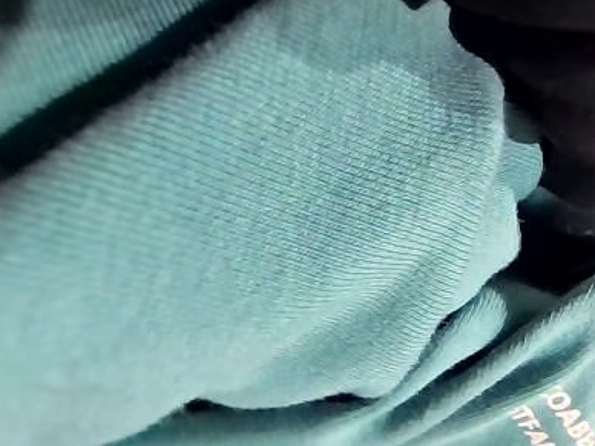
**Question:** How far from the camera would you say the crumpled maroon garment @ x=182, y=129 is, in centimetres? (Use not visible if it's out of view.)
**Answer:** not visible

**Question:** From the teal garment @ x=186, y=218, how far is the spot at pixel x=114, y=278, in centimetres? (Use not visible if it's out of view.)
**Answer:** 1.0

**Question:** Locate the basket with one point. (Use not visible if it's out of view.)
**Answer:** not visible

